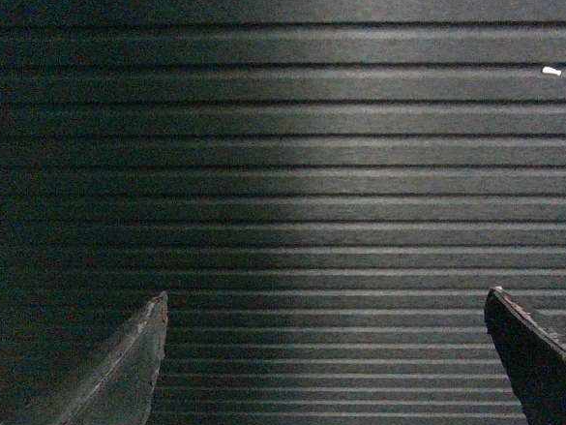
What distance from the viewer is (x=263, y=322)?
0.370m

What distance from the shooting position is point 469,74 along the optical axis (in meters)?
0.258

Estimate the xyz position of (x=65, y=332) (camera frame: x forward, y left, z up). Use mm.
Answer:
(374, 210, -116)

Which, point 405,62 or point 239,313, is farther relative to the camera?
point 239,313

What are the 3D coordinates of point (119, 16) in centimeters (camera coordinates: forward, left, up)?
(24.0, 10.0, 12.0)

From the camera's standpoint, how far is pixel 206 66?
0.256 metres

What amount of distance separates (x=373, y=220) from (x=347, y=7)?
0.504 feet

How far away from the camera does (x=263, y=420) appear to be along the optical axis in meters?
0.427

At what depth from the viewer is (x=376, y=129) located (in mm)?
274

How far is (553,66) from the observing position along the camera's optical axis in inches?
9.98

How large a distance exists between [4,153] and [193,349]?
0.237 m

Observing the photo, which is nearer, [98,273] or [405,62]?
[405,62]

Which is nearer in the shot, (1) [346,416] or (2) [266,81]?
(2) [266,81]

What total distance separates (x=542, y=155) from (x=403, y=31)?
139 mm

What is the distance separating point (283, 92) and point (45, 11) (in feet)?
0.498

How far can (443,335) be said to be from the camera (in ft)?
1.225

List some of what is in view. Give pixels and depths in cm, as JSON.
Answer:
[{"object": "ribbed panel", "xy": [338, 154], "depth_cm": 28.5}]

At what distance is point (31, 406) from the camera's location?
2.66 inches
